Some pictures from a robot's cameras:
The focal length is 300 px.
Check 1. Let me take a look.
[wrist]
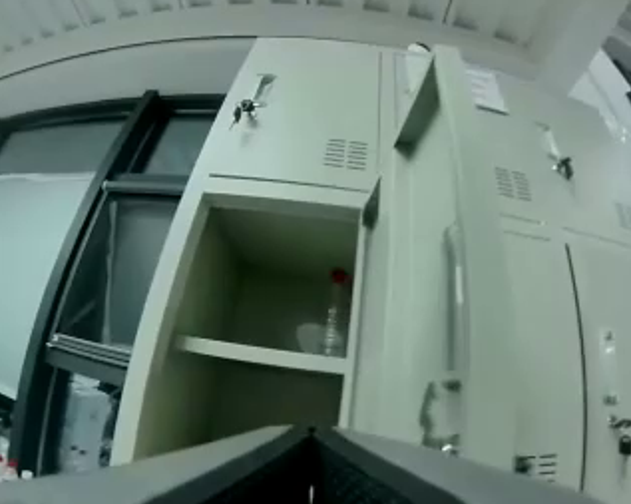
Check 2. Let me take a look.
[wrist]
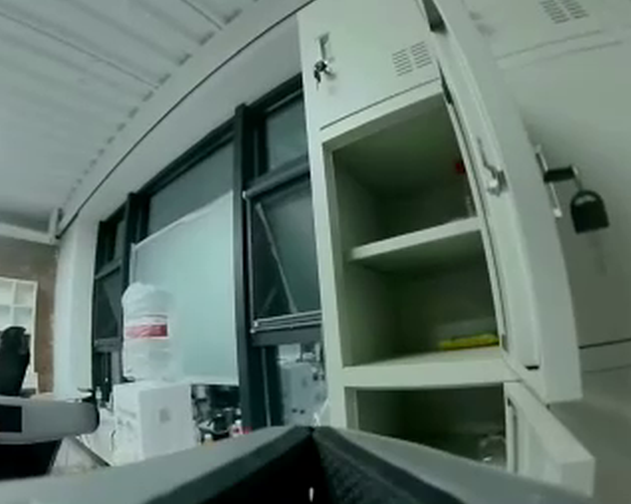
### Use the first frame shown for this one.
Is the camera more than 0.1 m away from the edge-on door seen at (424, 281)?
Yes.

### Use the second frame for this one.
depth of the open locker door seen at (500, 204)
Approximately 0.253 m.

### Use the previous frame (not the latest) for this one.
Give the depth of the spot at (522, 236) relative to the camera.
Approximately 0.419 m.

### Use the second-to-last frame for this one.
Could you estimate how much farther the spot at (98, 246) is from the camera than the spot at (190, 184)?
Approximately 0.833 m.

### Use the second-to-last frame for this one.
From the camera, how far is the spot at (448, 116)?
Approximately 0.177 m.

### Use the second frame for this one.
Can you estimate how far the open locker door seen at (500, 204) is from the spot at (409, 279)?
Approximately 0.603 m.

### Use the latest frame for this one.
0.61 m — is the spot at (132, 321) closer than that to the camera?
No.

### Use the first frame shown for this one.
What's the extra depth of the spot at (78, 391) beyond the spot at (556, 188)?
Approximately 0.652 m.

